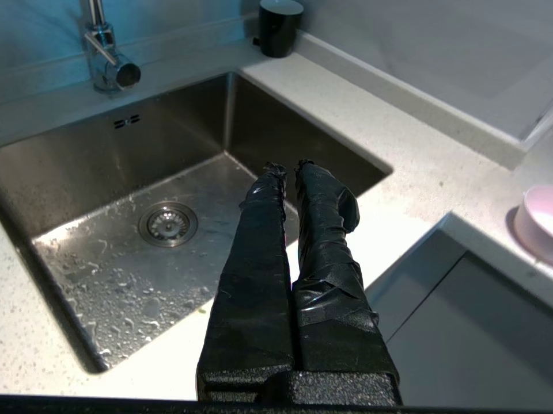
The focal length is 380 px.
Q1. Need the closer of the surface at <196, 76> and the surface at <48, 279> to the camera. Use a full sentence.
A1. Between the surface at <196, 76> and the surface at <48, 279>, the lens is nearest to the surface at <48, 279>.

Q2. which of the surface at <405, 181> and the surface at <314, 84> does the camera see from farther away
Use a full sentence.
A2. In this photo, of the surface at <405, 181> and the surface at <314, 84>, the more distant one is the surface at <314, 84>.

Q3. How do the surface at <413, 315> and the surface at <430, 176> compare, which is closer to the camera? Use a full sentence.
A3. In the comparison between the surface at <413, 315> and the surface at <430, 176>, the closer to the camera is the surface at <430, 176>.

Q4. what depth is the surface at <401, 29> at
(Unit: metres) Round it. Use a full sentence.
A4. In this image, the depth of the surface at <401, 29> is roughly 0.68 m.

